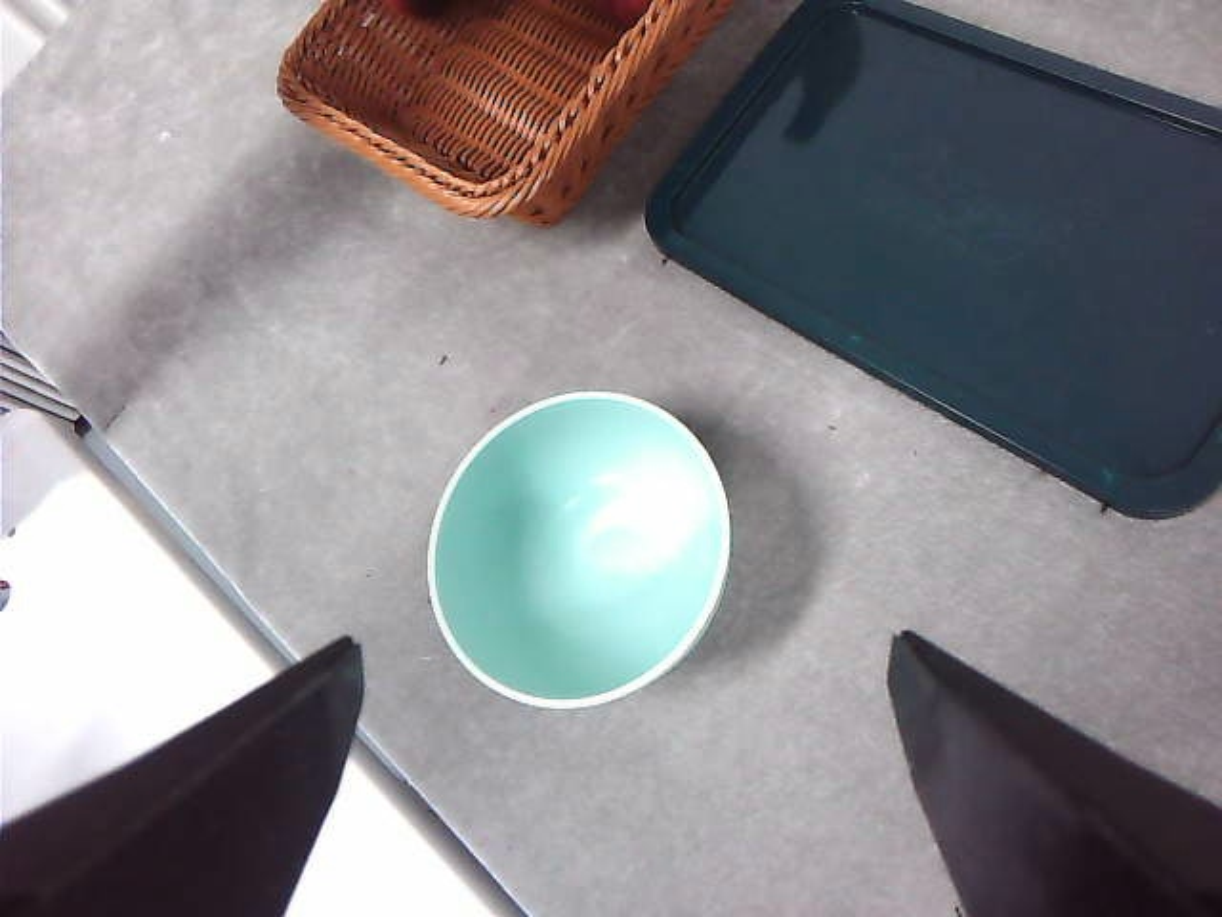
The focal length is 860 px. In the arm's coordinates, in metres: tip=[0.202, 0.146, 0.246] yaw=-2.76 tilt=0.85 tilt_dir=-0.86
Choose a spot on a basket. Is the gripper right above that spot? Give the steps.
Basket: pixel (489, 94)
Spot straight below the gripper: (837, 775)
Gap right in the picture ≈ -0.151 m
Gap up in the picture ≈ 0.351 m
Picture right, in the arm's axes = (cos(yaw), sin(yaw)) = (cos(-2.76), sin(-2.76)) = (-0.928, -0.372)
Picture up, in the arm's axes = (-sin(yaw), cos(yaw)) = (0.372, -0.928)
Move = gap right × picture right + gap up × picture up = -0.151 × (-0.928, -0.372) + 0.351 × (0.372, -0.928) = (0.271, -0.270) m
New position = tip + move = (0.202, 0.146) + (0.271, -0.270) = (0.473, -0.124) m
Distance to move = √(0.271² + (-0.270)²) = 0.383 m
Lined up (within 0.02 m)? 0.383 ≥ 0.02, so no
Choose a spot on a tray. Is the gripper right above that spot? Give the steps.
Tray: pixel (957, 230)
Spot straight below the gripper: (837, 775)
Gap right in the picture ≈ 0.071 m
Gap up in the picture ≈ 0.214 m
Picture right, in the arm's axes = (cos(yaw), sin(yaw)) = (cos(-2.76), sin(-2.76)) = (-0.928, -0.372)
Picture up, in the arm's axes = (-sin(yaw), cos(yaw)) = (0.372, -0.928)
Move = gap right × picture right + gap up × picture up = 0.071 × (-0.928, -0.372) + 0.214 × (0.372, -0.928) = (0.014, -0.225) m
New position = tip + move = (0.202, 0.146) + (0.014, -0.225) = (0.216, -0.079) m
Distance to move = √(0.014² + (-0.225)²) = 0.225 m
Lined up (within 0.02 m)? 0.225 ≥ 0.02, so no
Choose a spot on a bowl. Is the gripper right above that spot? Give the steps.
Bowl: pixel (577, 547)
Spot straight below the gripper: (837, 775)
Gap right in the picture ≈ -0.101 m
Gap up in the picture ≈ 0.093 m
Picture right, in the arm's axes = (cos(yaw), sin(yaw)) = (cos(-2.76), sin(-2.76)) = (-0.928, -0.372)
Picture up, in the arm's axes = (-sin(yaw), cos(yaw)) = (0.372, -0.928)
Move = gap right × picture right + gap up × picture up = -0.101 × (-0.928, -0.372) + 0.093 × (0.372, -0.928) = (0.128, -0.049) m
New position = tip + move = (0.202, 0.146) + (0.128, -0.049) = (0.330, 0.097) m
Distance to move = √(0.128² + (-0.049)²) = 0.137 m
Lined up (within 0.02 m)? 0.137 ≥ 0.02, so no
